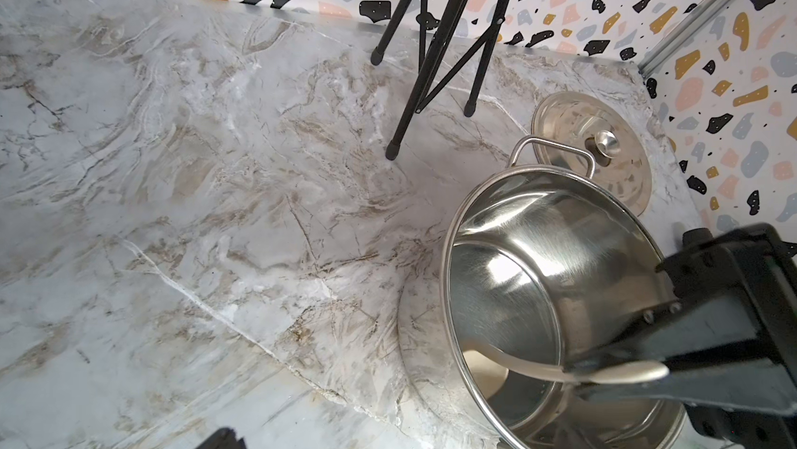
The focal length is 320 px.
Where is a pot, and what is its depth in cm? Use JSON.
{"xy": [550, 257], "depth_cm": 44.3}
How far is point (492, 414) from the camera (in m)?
0.23
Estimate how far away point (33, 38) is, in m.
0.38
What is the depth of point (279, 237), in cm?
39.5
